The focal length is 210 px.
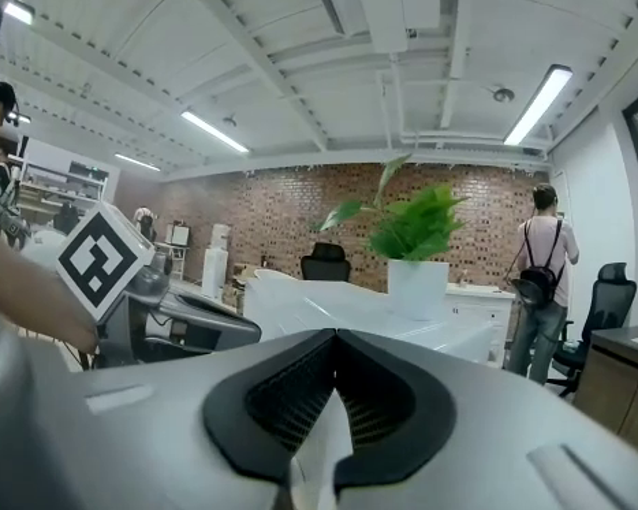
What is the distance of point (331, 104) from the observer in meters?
2.24

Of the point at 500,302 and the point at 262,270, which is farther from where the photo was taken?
the point at 262,270

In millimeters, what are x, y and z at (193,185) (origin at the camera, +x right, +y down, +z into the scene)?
(-3125, -1640, 4538)

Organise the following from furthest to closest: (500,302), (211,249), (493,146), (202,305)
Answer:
(211,249)
(493,146)
(500,302)
(202,305)

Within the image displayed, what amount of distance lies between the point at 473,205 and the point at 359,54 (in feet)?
7.43

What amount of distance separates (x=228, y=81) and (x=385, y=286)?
10.829 feet

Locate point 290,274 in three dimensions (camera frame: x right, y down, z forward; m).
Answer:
(-0.458, 0.306, 3.289)

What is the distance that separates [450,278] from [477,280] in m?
0.36

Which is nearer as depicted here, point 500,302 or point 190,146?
point 500,302

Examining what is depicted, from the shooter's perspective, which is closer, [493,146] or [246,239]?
[493,146]

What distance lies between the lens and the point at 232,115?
266.6cm

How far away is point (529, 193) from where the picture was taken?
1886mm

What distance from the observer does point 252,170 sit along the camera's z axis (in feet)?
12.36

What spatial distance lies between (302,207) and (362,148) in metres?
1.37

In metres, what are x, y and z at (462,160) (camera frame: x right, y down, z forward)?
(1.917, -1.243, 2.198)

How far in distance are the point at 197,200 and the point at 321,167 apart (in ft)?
10.30

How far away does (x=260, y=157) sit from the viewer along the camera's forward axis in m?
3.69

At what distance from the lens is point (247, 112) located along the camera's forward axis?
2.58 m

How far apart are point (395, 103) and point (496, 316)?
106.82 inches

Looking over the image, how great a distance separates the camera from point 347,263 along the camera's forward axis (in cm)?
200.9

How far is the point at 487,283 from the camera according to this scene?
2140 millimetres

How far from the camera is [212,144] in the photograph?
3622mm

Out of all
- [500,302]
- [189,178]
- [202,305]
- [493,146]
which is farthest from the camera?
[189,178]
